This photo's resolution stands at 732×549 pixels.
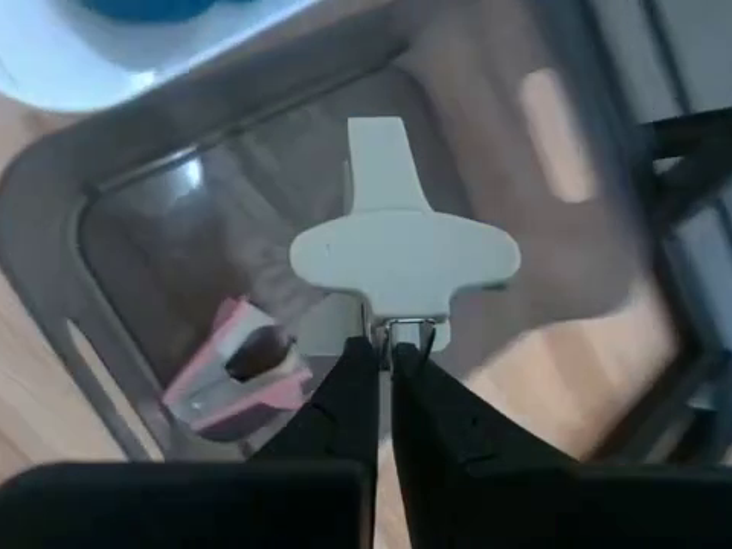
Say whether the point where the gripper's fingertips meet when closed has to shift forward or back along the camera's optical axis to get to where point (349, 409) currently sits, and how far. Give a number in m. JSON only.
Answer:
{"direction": "back", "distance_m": 0.038}

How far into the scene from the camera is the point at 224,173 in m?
0.206

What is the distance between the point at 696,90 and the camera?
5.593 feet

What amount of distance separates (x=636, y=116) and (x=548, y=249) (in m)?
0.123

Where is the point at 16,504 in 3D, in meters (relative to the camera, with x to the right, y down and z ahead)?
(-0.025, 0.016, 0.033)

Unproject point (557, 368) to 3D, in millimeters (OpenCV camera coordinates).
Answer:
(115, 57, 309)

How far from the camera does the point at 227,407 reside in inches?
7.53

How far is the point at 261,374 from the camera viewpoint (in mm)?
194

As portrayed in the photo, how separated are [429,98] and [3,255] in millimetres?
195

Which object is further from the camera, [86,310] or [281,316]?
[281,316]

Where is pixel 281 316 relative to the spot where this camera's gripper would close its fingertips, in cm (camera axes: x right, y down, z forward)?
(-4.2, -0.1, 11.0)

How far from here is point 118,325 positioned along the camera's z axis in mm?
191

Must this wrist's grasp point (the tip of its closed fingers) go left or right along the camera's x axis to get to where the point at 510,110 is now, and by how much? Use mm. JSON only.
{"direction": "right", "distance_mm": 58}

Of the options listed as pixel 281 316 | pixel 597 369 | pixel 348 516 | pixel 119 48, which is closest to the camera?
pixel 348 516

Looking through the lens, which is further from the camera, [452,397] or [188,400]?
[188,400]

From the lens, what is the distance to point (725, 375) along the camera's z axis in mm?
352

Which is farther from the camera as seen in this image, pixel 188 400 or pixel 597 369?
pixel 597 369

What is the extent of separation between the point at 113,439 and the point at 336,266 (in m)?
0.151

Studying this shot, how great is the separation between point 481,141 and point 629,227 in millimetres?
75

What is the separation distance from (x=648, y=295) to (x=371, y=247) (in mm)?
304

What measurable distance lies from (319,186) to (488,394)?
0.152 meters

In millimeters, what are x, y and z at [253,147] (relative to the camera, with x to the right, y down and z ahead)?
(-48, -54, 211)

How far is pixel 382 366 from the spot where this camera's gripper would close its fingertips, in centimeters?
1.6

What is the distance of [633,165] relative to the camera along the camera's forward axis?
0.298m

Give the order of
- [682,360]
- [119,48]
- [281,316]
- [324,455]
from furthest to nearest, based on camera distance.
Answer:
[682,360] → [281,316] → [119,48] → [324,455]

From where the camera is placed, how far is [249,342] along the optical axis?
0.192 meters

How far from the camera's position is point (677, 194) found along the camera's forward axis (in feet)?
0.996
